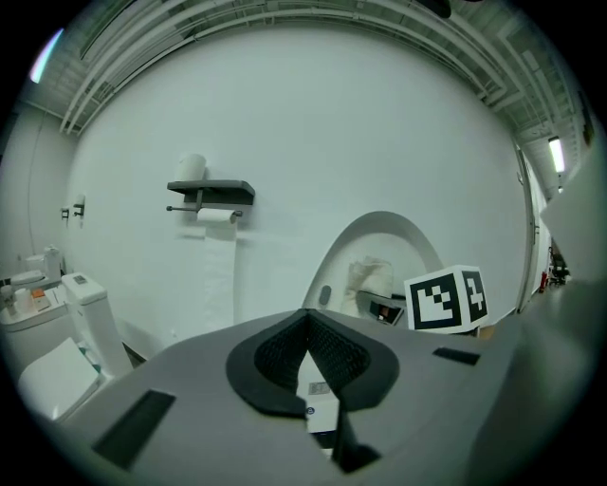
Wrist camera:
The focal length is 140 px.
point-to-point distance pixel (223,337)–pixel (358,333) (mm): 75
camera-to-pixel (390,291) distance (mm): 229
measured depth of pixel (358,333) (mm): 70
